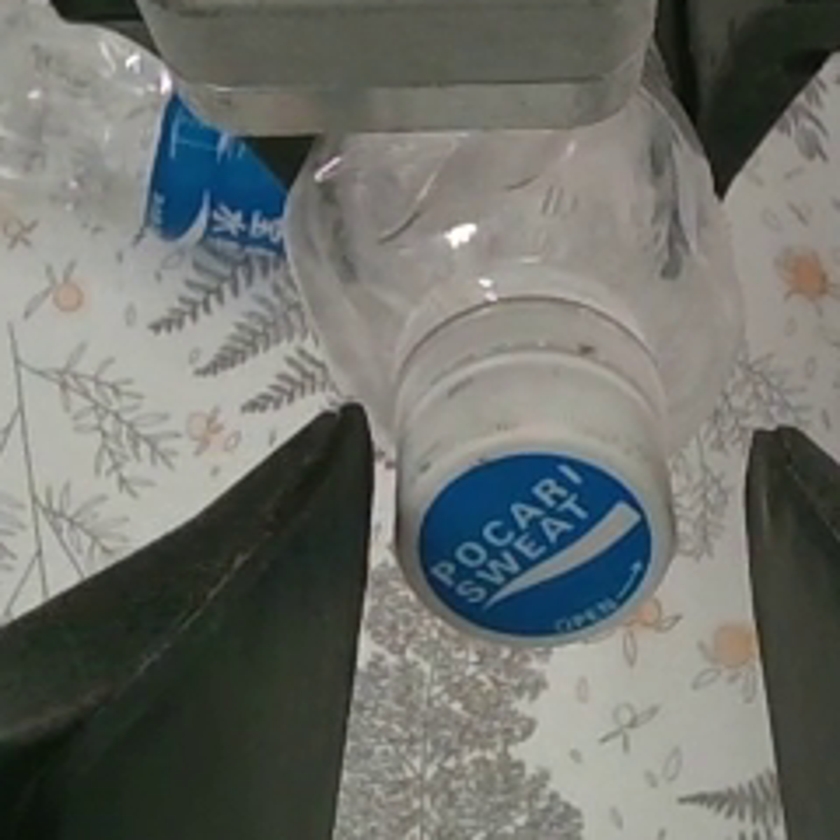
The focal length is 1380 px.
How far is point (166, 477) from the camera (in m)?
0.41
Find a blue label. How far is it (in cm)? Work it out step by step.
Position in the image: (533, 544)
Opposite edges: (418, 546), (652, 546)
Apparent size = 652 - 418 = 234 px
Actual size ≈ 2.5 cm
Depth = focal length · actual size / apparent size = 1380 · 2.5 / 234 = 14.7 cm
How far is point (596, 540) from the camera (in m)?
0.14
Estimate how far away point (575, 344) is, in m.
0.15
